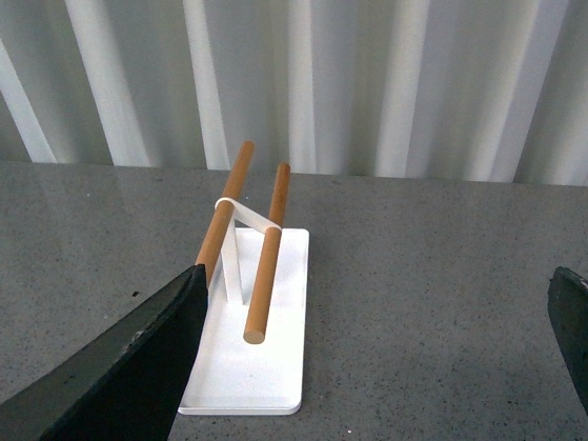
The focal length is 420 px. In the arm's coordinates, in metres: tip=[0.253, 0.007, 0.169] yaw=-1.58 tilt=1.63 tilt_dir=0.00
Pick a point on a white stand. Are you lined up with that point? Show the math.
White stand: pixel (257, 367)
Where the gripper would land if lowered vertically: below the picture
Error right in the picture ≈ -0.075 m
Error up in the picture ≈ 0.191 m
Picture right, in the arm's axes = (cos(yaw), sin(yaw)) = (cos(-1.58), sin(-1.58)) = (-0.009, -1.000)
Picture up, in the arm's axes = (-sin(yaw), cos(yaw)) = (1.000, -0.009)
Move = error right × picture right + error up × picture up = -0.075 × (-0.009, -1.000) + 0.191 × (1.000, -0.009) = (0.192, 0.073) m
Target = tip + move = (0.253, 0.007) + (0.192, 0.073) = (0.445, 0.080) m
Distance to move = √(0.192² + 0.073²) = 0.205 m
Lined up (within 0.02 m)? 0.205 ≥ 0.02, so no
